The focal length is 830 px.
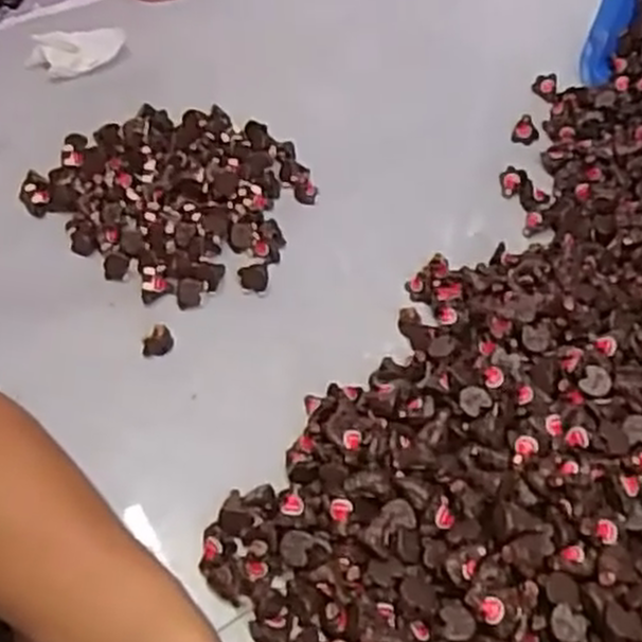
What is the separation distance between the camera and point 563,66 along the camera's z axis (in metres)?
0.73

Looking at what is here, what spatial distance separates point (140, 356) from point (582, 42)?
0.48 meters

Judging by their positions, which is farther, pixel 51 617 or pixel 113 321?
pixel 113 321

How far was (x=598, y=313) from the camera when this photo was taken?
54.0 cm

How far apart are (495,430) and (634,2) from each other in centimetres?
40.3

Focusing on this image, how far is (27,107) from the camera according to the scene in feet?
2.30

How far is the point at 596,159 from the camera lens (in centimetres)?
64.3

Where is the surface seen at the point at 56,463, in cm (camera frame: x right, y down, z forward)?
(-14.0, 7.4, 45.0)

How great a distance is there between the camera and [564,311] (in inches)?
21.17

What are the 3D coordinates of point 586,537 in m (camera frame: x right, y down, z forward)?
(0.141, 0.113, 0.461)

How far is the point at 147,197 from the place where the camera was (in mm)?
615

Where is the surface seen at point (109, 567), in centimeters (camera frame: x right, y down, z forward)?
(-9.9, 11.3, 40.4)

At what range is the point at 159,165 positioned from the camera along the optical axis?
2.114 feet

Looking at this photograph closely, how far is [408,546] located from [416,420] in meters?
0.07

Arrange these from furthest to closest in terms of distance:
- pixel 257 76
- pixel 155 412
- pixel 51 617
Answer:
pixel 257 76
pixel 155 412
pixel 51 617

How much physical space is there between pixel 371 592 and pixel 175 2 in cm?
60.7

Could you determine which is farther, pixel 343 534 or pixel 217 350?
pixel 217 350

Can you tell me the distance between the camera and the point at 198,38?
31.12 inches

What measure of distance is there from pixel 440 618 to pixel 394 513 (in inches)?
2.22

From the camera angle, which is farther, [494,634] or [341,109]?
[341,109]

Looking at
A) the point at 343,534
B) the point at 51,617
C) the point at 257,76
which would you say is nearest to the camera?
the point at 51,617

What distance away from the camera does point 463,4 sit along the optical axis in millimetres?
842

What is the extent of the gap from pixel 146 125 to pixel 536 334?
1.141 ft
